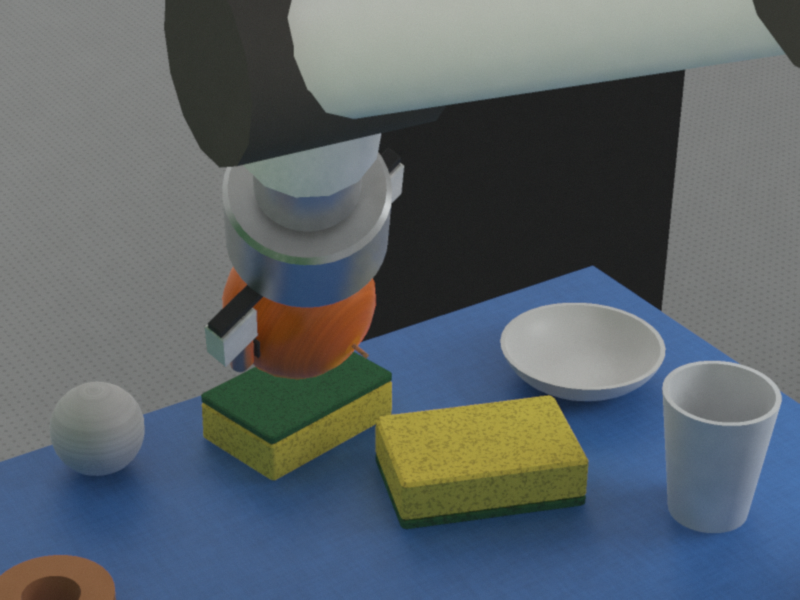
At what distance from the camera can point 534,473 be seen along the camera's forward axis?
1.06 m

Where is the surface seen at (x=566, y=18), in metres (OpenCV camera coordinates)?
(0.053, -0.090, 0.581)

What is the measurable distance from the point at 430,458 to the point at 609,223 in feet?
5.70

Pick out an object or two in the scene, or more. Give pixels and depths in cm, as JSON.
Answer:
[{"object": "bowl", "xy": [582, 350], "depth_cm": 123.0}]

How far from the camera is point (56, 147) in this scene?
12.027 ft

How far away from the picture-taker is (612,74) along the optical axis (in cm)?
60.1

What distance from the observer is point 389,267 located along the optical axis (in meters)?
2.56

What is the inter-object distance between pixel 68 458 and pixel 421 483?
0.697 feet

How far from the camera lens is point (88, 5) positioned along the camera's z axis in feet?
14.22

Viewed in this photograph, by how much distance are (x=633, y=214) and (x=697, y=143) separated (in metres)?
0.98

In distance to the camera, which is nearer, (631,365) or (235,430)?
(235,430)

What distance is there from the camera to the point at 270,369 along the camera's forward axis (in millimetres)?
957

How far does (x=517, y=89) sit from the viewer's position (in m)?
0.64

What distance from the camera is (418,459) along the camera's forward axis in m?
1.07

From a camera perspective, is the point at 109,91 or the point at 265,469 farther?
the point at 109,91

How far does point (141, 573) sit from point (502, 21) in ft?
1.71

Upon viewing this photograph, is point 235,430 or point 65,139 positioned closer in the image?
point 235,430

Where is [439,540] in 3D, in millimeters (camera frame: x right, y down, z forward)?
(23, 140, 1056)
